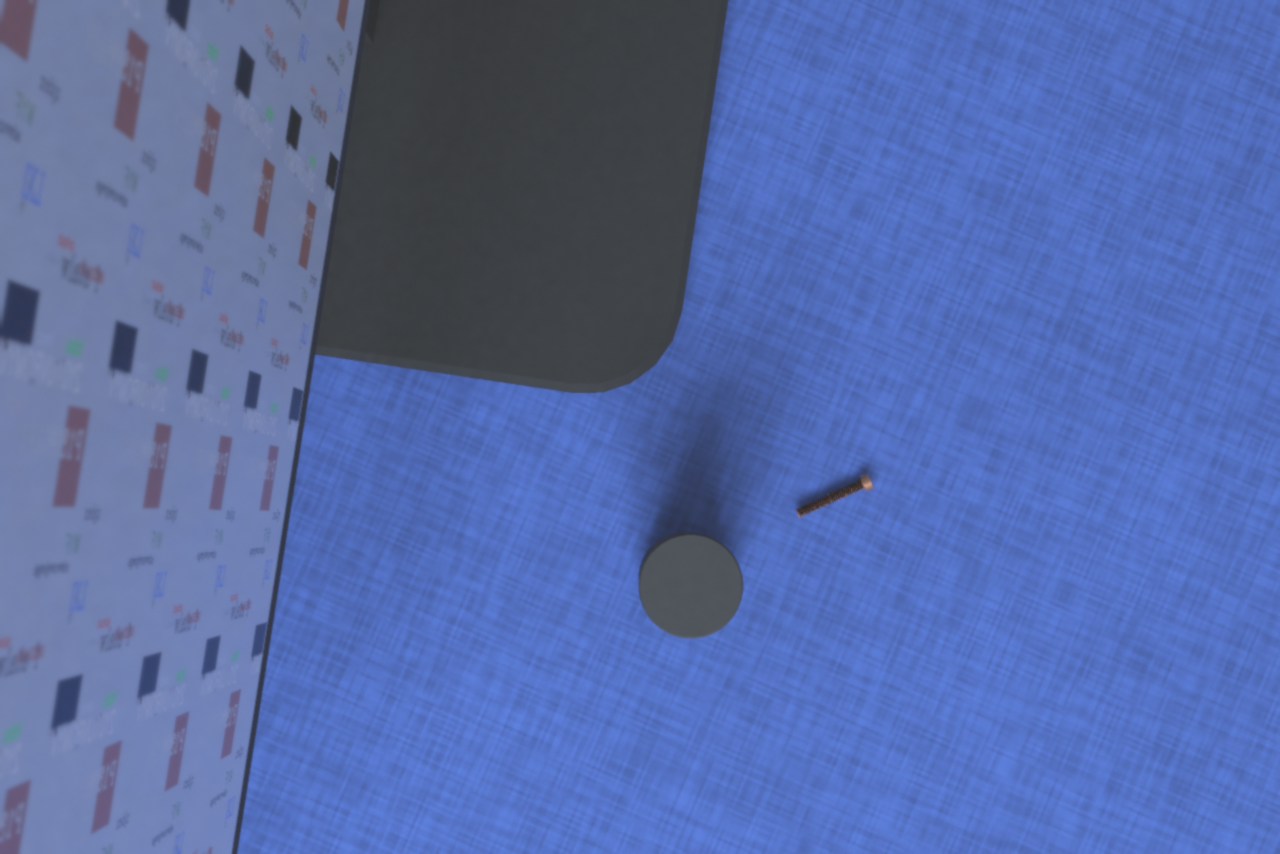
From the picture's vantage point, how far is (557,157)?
1.824 ft

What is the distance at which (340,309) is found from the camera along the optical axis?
21.82 inches

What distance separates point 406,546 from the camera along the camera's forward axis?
56.2cm

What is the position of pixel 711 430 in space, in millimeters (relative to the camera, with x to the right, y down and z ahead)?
(19, 1, 563)

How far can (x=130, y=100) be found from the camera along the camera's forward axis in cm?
29.1

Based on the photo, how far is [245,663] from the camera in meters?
0.447

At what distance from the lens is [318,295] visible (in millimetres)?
470

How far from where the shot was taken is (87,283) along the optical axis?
283mm

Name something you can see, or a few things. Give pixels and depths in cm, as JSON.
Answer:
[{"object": "bolt", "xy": [837, 495], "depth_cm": 55.9}]

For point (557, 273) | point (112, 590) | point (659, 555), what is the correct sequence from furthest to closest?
point (557, 273) → point (659, 555) → point (112, 590)

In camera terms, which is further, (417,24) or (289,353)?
(417,24)

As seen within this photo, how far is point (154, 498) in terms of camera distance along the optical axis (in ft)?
1.118

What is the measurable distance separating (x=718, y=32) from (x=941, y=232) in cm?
7.9

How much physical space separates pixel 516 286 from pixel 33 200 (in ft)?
0.994

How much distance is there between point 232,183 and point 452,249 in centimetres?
19.2

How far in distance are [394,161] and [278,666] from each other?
0.136 metres

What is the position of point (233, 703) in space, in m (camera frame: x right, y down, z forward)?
(-0.084, 0.057, 0.439)

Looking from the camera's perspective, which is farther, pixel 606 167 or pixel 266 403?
pixel 606 167
